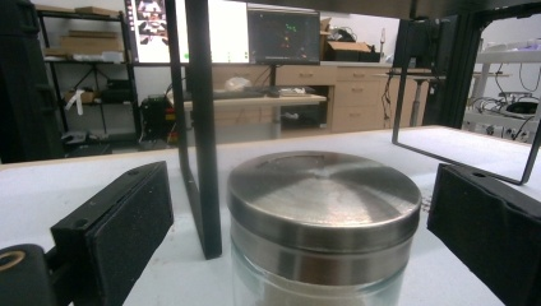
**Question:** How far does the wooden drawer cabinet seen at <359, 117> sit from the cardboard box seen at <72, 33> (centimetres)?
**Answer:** 285.4 centimetres.

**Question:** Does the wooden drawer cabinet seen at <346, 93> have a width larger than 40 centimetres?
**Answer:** Nope.

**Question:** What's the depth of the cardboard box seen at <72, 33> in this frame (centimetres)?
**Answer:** 239.3 centimetres.

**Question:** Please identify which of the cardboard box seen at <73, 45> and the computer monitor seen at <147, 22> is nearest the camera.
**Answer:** The computer monitor.

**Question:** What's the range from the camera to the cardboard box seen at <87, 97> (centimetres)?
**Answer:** 248.1 centimetres.

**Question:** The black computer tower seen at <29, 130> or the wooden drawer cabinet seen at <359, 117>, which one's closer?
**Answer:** The black computer tower.

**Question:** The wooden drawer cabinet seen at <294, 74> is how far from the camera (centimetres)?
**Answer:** 263.5 centimetres.

